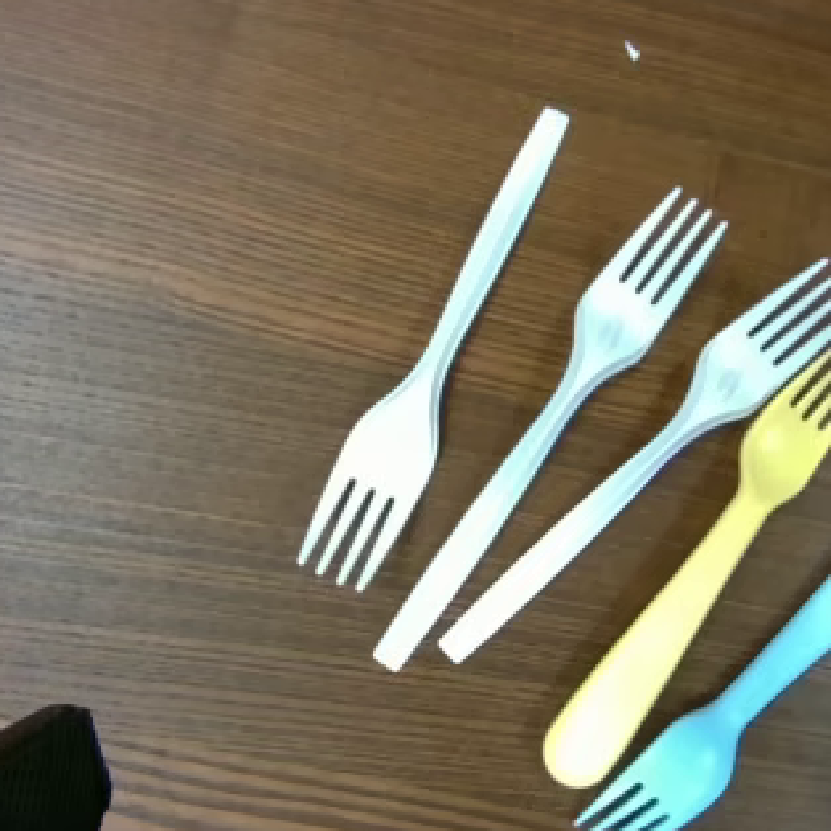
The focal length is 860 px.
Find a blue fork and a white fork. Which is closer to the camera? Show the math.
Blue fork: pixel (676, 776), depth ≈ 24.8 cm
White fork: pixel (628, 305), depth ≈ 27.4 cm
Comparison: 24.8 < 27.4
Closer: blue fork
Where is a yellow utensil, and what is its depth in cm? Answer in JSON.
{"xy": [805, 416], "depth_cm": 28.2}
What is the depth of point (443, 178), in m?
0.273
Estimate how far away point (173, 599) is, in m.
0.242
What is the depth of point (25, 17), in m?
0.257
